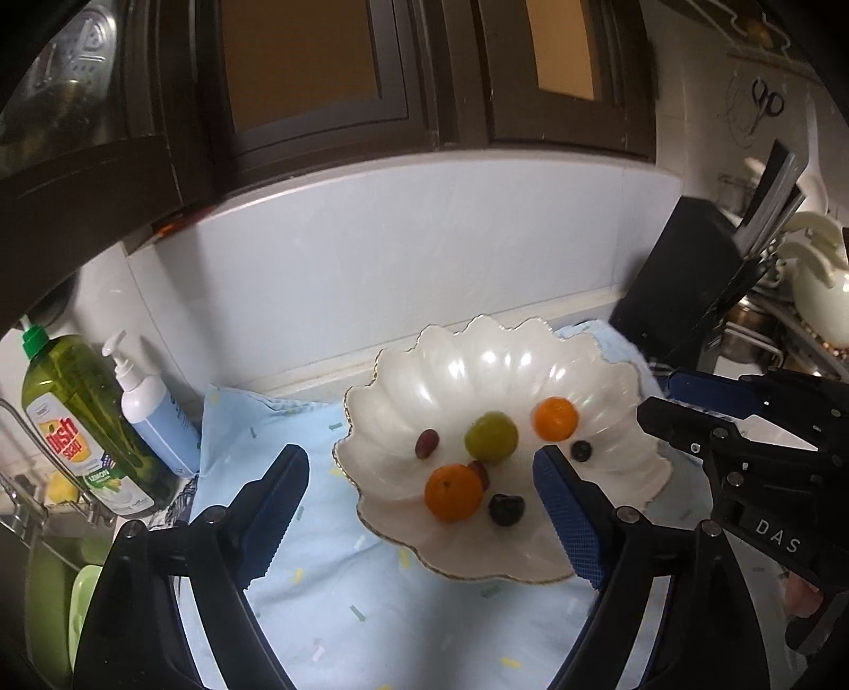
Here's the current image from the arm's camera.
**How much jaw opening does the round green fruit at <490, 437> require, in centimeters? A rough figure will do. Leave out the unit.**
5

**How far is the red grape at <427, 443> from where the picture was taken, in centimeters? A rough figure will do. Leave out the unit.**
29

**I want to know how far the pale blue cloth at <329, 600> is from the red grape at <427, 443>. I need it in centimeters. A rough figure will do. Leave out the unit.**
16

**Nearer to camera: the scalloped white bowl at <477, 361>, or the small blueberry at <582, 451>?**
small blueberry

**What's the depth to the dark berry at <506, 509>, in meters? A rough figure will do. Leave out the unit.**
0.22

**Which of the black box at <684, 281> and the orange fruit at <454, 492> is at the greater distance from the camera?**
black box

